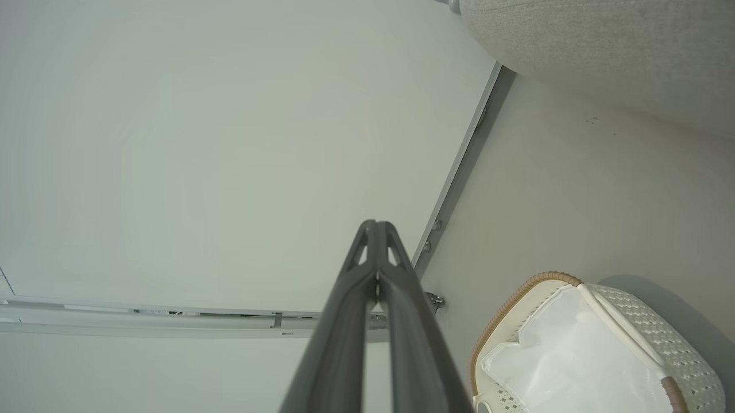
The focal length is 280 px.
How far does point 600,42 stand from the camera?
0.644 ft

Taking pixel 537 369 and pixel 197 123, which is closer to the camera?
pixel 537 369

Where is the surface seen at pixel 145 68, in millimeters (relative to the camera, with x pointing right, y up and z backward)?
(-436, 270, -541)

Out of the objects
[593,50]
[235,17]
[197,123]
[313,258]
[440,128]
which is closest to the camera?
[593,50]

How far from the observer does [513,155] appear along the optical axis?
67.0 cm

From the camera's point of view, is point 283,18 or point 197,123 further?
point 197,123

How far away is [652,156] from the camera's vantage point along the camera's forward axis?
1.309ft

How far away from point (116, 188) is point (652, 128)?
41.22 inches

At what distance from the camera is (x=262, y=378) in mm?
723

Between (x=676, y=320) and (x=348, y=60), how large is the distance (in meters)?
0.69

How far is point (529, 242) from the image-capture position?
593mm

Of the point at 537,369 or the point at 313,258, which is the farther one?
the point at 313,258

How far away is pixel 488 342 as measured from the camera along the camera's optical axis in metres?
0.48

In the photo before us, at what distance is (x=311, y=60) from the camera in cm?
59.1

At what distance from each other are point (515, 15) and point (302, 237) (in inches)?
27.55

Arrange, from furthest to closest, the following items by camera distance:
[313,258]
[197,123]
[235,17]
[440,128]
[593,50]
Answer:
[313,258]
[440,128]
[197,123]
[235,17]
[593,50]

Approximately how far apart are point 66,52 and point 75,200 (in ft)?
1.11

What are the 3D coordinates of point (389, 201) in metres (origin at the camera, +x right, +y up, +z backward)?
(0.065, 0.010, -0.802)

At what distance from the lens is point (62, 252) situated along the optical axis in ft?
2.32

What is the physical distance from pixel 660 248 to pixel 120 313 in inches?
47.87

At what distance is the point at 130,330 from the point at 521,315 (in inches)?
37.34

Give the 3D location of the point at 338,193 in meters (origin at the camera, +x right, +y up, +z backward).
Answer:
(-0.076, 0.031, -0.762)

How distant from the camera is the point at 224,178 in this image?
68.6 centimetres
